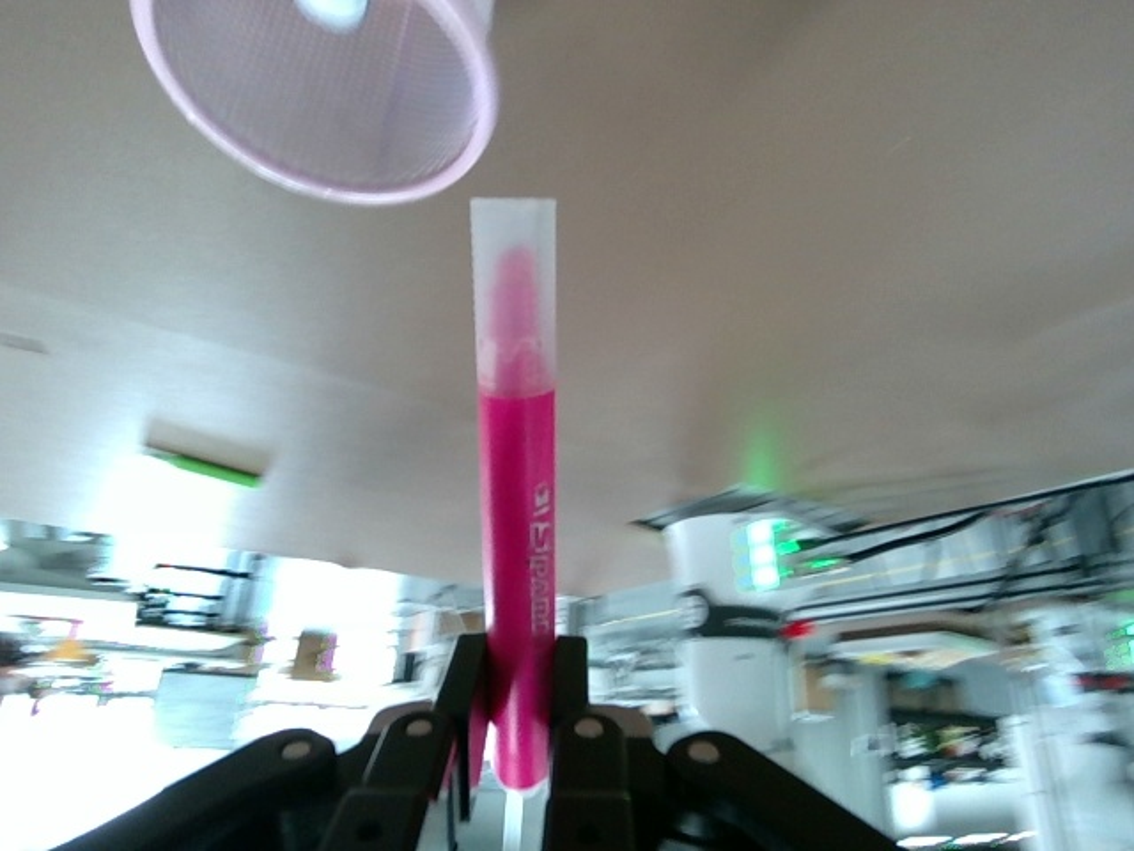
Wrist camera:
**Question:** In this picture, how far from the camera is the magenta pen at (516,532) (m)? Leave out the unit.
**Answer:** 0.133

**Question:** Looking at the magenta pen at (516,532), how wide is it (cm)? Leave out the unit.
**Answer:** 1.5

